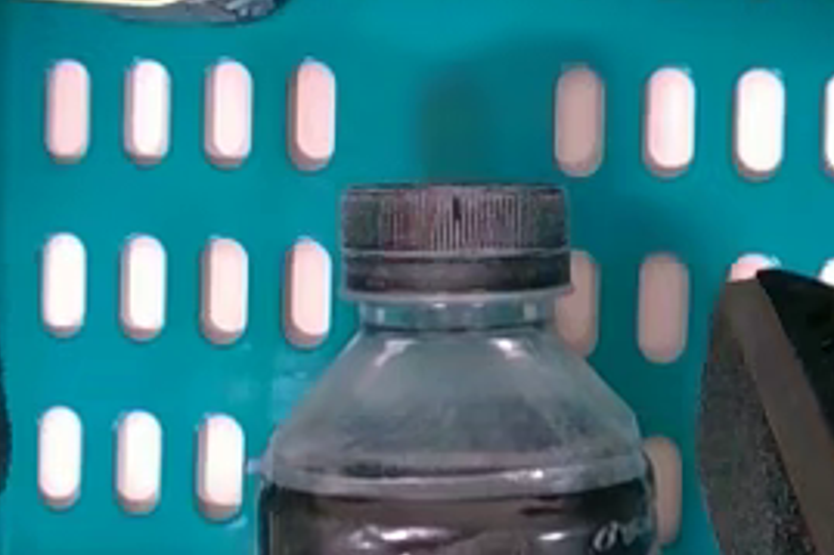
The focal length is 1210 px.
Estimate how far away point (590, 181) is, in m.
0.249
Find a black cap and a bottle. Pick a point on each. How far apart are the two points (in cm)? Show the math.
Black cap: at (417, 237), depth ~ 19.4 cm
Bottle: at (457, 500), depth ~ 18.2 cm
Gap in the image plane ~ 4.0 cm
Depth gap = 19.4 - 18.2 = 1.2 cm
Distance = sqrt(gap in the image plane**2 + depth gap**2) = sqrt(4.0**2 + 1.2**2) = 4.2 cm
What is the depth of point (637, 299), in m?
0.248
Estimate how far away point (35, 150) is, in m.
0.259
